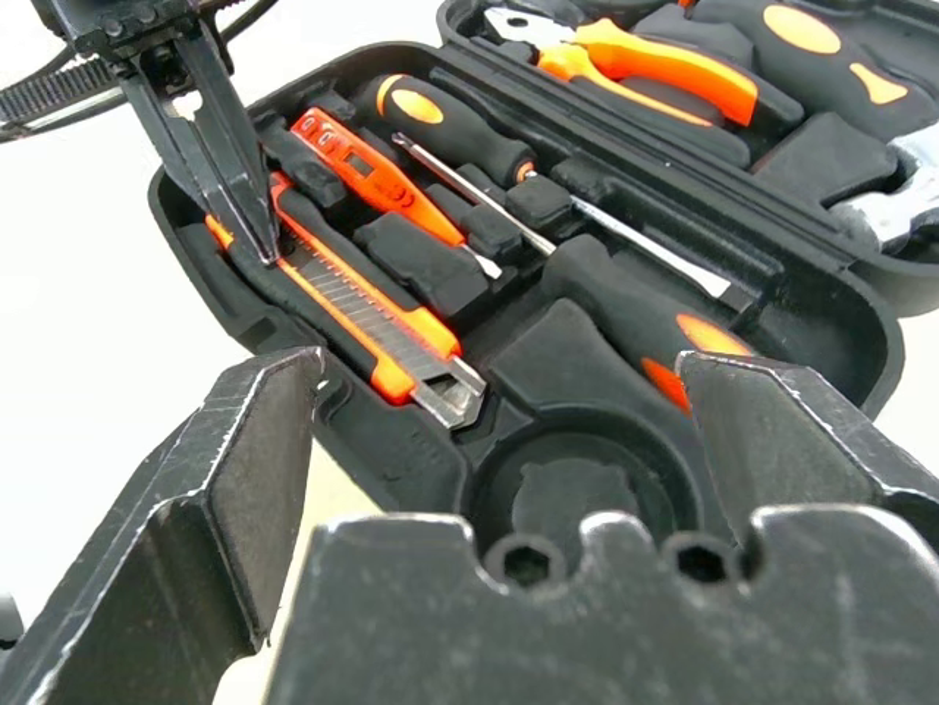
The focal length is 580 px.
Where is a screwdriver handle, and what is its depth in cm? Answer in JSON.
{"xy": [421, 110], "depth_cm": 23.8}
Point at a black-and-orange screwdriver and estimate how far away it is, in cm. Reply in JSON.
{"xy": [643, 322], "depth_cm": 17.0}
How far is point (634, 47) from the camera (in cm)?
24.4
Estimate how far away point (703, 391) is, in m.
0.094
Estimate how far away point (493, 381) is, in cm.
17.1
